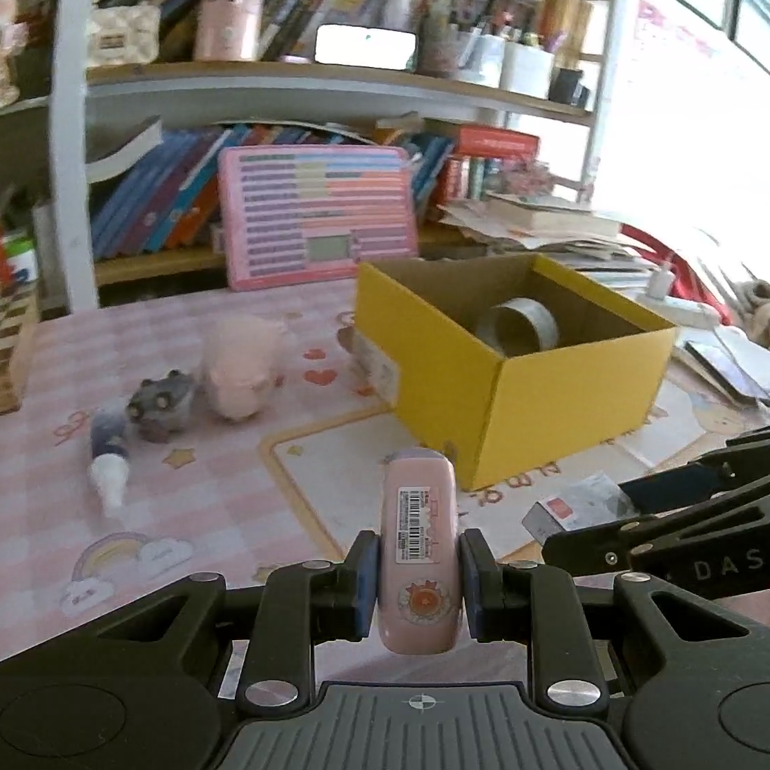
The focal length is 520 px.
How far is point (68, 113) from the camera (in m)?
0.44
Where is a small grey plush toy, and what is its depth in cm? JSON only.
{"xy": [159, 407], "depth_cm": 37.8}
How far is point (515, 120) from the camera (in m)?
1.10
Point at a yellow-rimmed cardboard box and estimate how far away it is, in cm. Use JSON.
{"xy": [501, 416], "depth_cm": 36.9}
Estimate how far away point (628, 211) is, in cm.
151.1
